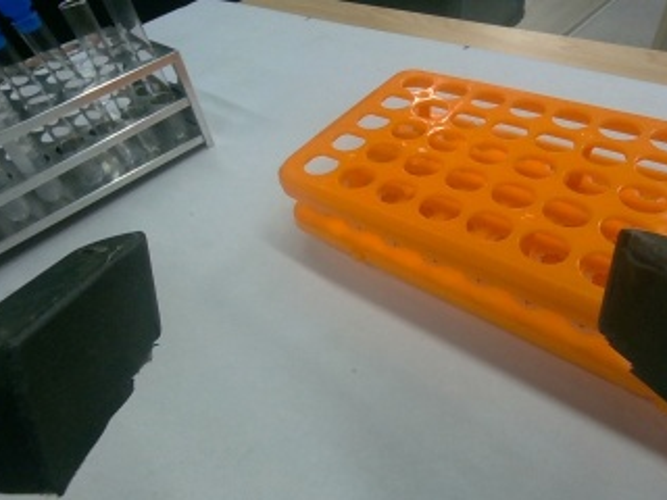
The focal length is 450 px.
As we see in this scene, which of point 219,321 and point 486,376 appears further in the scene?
point 219,321

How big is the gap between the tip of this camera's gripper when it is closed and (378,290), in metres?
0.117

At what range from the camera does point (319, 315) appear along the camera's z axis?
22.2cm

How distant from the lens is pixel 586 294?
15.0 centimetres

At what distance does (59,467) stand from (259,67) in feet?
1.401

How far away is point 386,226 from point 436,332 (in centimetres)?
5.4

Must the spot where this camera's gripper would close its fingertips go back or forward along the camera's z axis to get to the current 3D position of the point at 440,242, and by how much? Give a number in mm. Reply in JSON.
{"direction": "forward", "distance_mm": 68}

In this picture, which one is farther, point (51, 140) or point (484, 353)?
point (51, 140)

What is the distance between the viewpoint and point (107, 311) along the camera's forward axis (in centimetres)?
7.1

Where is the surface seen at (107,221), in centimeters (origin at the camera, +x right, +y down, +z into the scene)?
(-14.8, -1.8, 30.0)

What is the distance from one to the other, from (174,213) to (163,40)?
32.5cm

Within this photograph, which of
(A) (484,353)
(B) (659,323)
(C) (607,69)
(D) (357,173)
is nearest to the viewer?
(B) (659,323)

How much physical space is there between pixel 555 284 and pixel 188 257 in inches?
7.70

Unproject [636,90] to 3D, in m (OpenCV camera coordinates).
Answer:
(0.217, -0.114, 0.316)

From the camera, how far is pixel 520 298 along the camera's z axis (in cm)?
17.3

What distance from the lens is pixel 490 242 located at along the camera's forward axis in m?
0.173

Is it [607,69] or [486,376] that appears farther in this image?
[607,69]

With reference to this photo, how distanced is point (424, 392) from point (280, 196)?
6.23 inches

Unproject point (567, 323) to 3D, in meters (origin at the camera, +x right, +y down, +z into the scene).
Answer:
(0.088, 0.028, 0.168)

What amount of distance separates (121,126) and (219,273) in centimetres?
12.9

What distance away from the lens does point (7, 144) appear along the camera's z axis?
0.263m

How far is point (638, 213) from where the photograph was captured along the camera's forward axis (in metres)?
0.172

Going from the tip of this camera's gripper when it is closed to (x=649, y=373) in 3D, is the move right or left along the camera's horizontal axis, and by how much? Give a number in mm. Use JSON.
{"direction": "right", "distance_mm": 42}

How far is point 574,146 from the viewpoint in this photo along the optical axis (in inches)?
8.17

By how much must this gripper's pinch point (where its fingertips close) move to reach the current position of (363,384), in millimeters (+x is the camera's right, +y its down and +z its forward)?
(1, 51, 81)

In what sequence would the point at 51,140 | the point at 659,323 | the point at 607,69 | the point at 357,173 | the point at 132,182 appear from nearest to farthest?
the point at 659,323 < the point at 357,173 < the point at 51,140 < the point at 132,182 < the point at 607,69

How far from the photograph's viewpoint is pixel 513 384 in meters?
0.182
